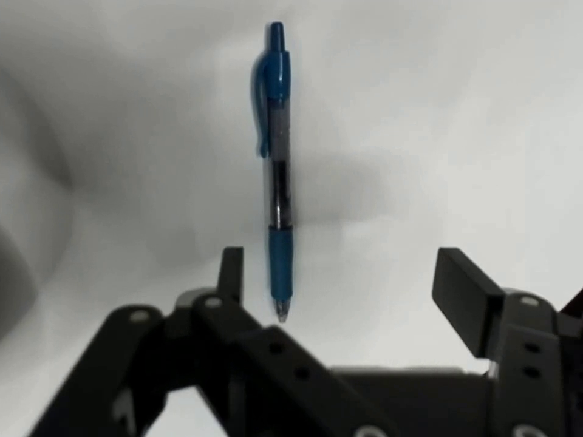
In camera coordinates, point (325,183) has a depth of 21.6 cm.
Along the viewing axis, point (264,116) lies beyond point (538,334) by 8.9 cm.
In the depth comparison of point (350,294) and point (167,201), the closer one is point (167,201).
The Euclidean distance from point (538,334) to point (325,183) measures 12.7 cm.
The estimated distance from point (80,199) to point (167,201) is 3.7 cm.
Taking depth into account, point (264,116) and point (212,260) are 7.3 cm apart.
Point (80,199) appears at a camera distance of 18.7 cm.
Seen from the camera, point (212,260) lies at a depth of 21.4 cm.
